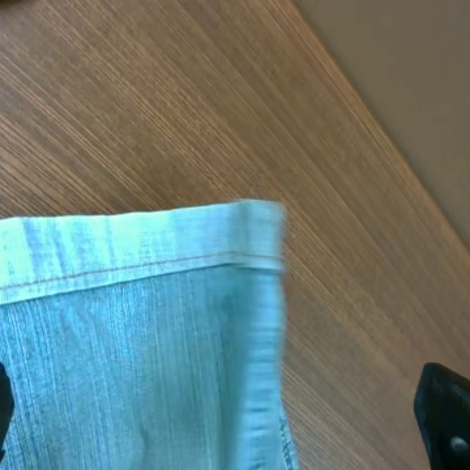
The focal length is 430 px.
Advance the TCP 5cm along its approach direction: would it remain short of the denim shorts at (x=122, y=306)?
Yes
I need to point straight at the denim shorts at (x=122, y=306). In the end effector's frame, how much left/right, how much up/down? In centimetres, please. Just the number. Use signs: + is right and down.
-5, 6
